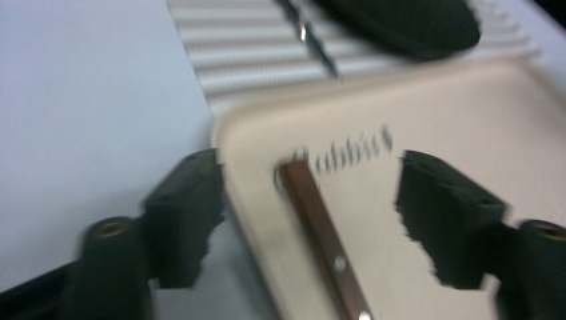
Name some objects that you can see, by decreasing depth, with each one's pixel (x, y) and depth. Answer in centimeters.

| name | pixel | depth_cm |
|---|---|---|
| dark green round object | [422, 28] | 29.5 |
| beige tray | [499, 123] | 26.5 |
| striped cloth | [238, 51] | 21.2 |
| brown wooden stick | [298, 180] | 16.4 |

